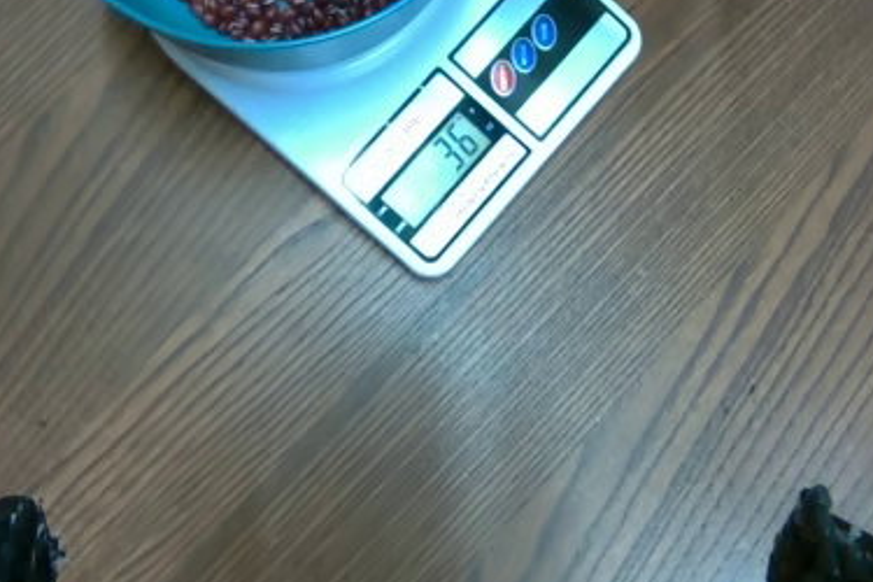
How far must the fingertips go to be at the scale at (x=422, y=124), in cm? Just the number. Answer: 25.3
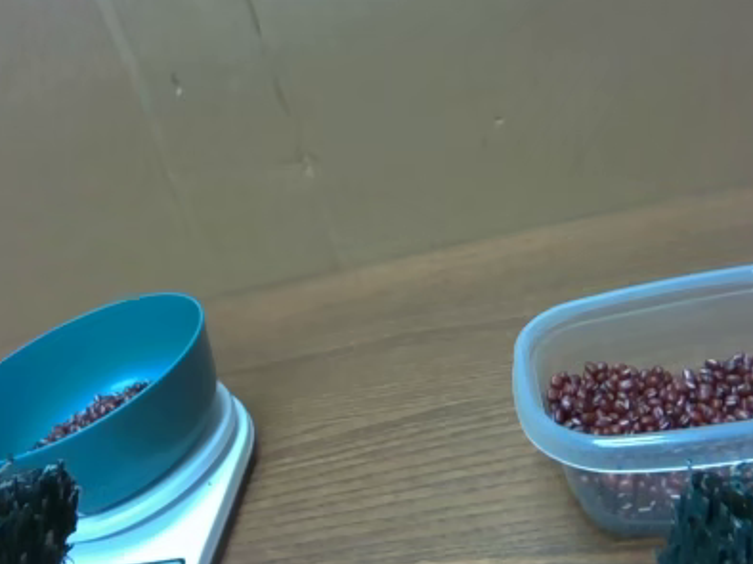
How far must the fingertips go to be at the scale at (x=144, y=553), in cm? Just the number. Answer: 29.8
